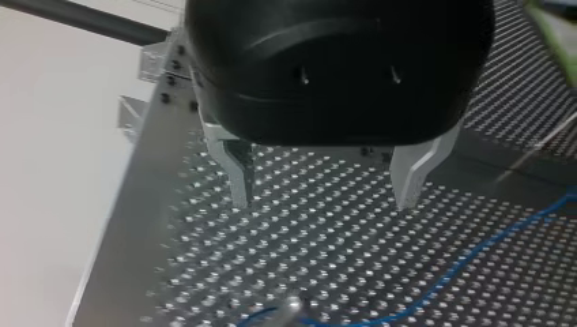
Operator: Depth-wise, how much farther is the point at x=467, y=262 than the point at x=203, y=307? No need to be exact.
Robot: 13cm.
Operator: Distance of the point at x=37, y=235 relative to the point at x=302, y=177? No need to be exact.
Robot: 25cm.
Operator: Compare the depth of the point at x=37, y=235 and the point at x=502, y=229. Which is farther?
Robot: The point at x=502, y=229.
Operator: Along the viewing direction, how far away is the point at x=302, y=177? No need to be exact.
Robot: 45cm.
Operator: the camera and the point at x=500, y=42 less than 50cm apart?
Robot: Nope.
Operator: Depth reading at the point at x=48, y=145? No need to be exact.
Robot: 41cm.
